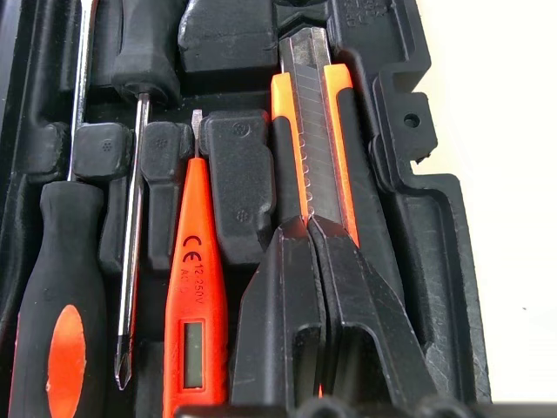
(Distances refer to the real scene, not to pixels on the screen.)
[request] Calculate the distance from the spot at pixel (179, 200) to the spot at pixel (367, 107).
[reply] 6.8 cm
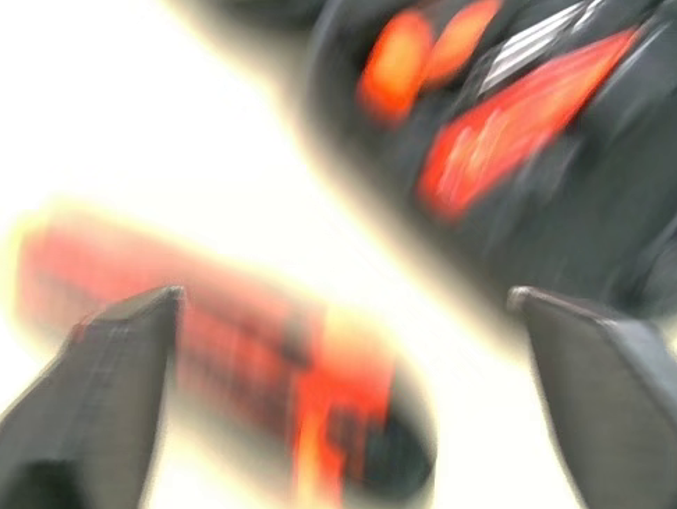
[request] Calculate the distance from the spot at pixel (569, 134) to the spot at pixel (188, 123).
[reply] 13.1 cm
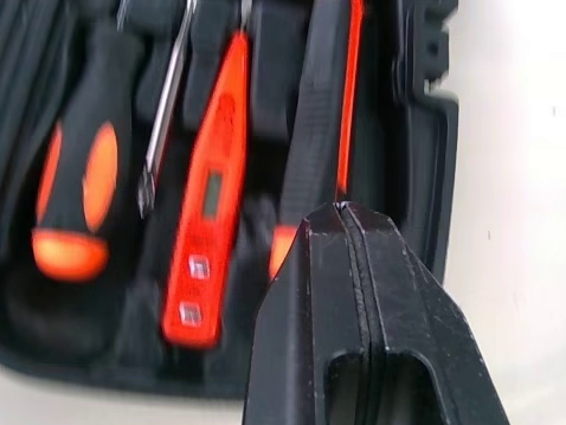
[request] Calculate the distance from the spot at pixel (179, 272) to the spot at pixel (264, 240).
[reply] 2.7 cm
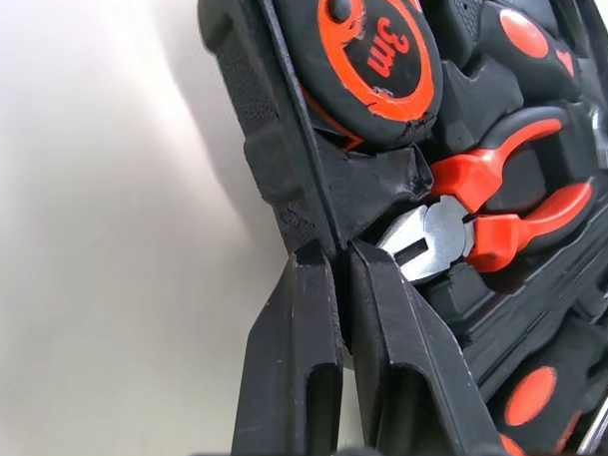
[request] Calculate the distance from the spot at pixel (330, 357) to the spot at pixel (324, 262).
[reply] 2.7 cm
